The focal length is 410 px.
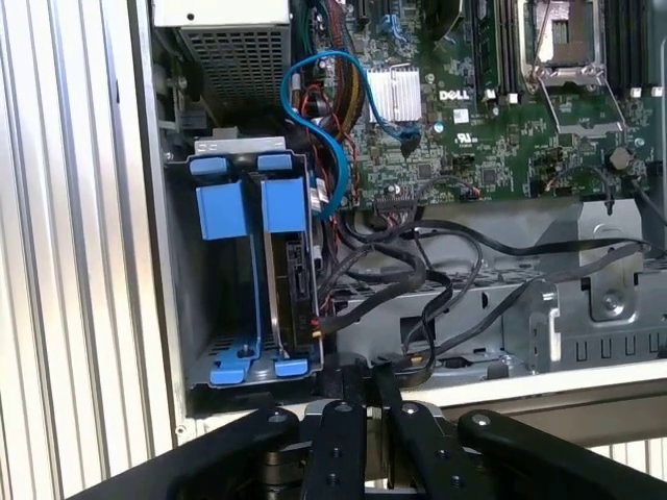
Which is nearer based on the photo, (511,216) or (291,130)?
(291,130)

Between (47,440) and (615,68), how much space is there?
0.582 m

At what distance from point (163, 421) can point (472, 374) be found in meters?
0.258

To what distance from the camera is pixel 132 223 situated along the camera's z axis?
34.3cm

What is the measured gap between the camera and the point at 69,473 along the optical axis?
0.335 meters

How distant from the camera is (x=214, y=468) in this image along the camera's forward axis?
87 millimetres

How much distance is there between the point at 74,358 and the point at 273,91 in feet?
0.879

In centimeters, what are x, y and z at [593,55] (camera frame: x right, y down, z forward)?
(23.4, -18.0, 36.7)

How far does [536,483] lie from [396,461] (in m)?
0.031

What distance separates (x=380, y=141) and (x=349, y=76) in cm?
8.0

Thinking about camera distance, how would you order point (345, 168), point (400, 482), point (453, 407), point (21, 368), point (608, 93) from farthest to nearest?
point (608, 93) > point (21, 368) > point (345, 168) > point (453, 407) > point (400, 482)

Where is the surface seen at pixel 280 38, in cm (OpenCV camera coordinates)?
(-2.6, -10.9, 20.5)

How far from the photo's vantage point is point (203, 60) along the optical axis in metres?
0.224

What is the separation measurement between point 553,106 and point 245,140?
0.994ft

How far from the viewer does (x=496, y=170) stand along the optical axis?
36.4cm

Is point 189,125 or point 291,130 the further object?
point 291,130

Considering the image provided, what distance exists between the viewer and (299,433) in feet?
0.341

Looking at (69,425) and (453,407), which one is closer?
(453,407)

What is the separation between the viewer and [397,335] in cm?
27.5

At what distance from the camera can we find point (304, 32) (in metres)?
0.303

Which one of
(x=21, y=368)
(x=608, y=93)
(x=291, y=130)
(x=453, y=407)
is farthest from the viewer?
(x=608, y=93)

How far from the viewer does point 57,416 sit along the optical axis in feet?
1.097

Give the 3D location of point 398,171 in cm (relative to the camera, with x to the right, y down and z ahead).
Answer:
(5.6, -7.2, 35.2)
